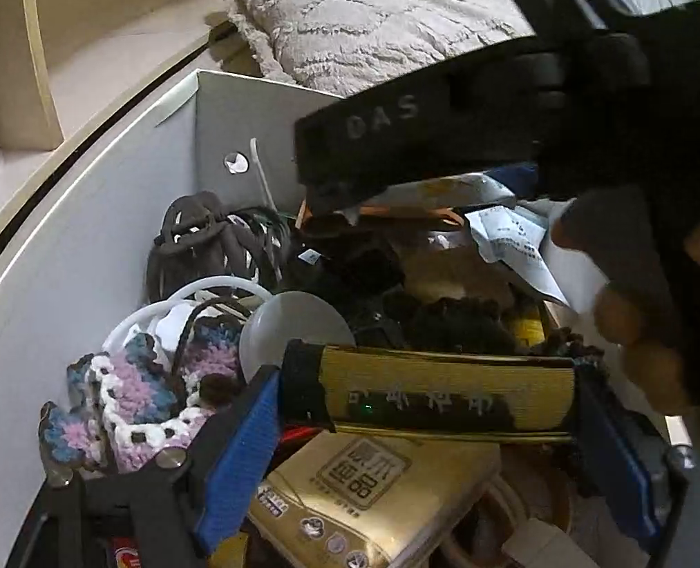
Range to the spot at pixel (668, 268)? 85 millimetres
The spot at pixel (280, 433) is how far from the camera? 111 millimetres
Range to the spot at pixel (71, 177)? 365 millimetres
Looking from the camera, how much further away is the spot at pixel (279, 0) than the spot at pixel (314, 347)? 331 millimetres
